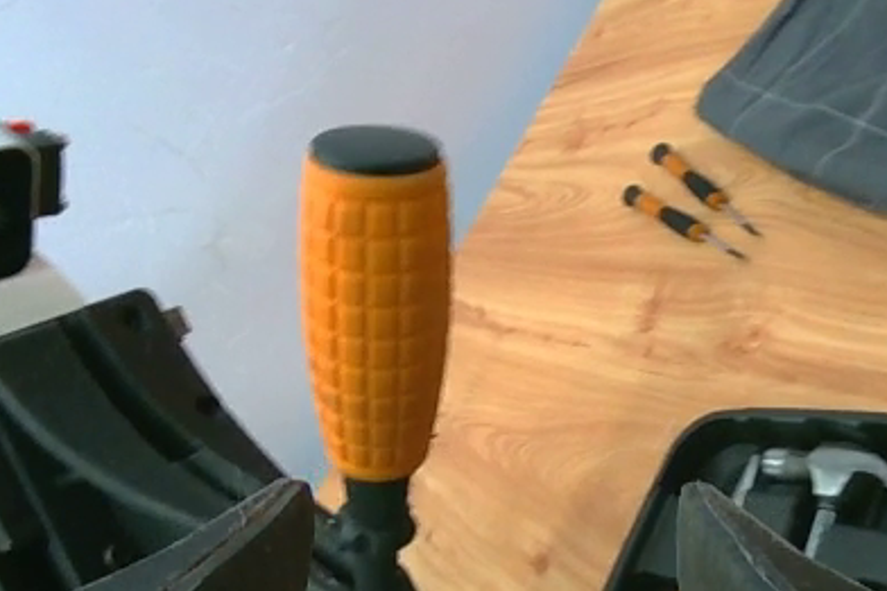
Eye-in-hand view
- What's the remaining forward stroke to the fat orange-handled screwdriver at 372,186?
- 3.6 centimetres.
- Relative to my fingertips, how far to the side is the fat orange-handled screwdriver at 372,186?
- Left by 1.9 centimetres.
